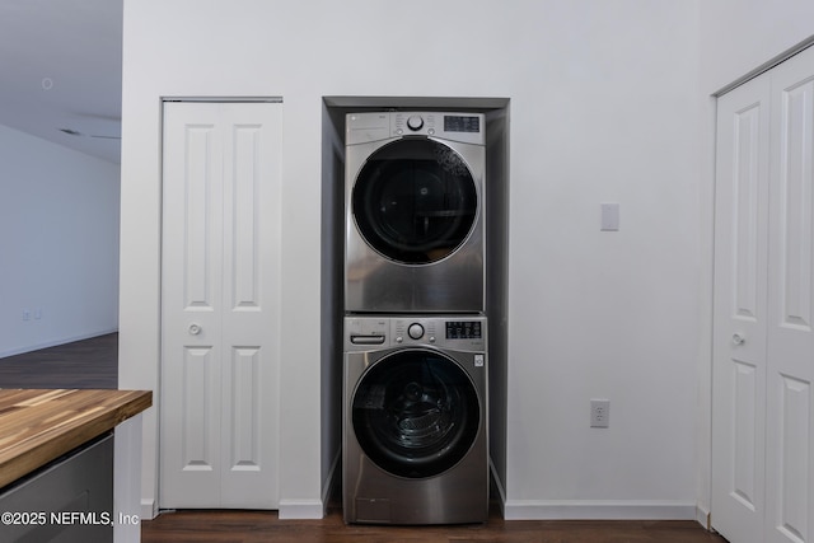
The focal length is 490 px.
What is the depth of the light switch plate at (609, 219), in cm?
224.0
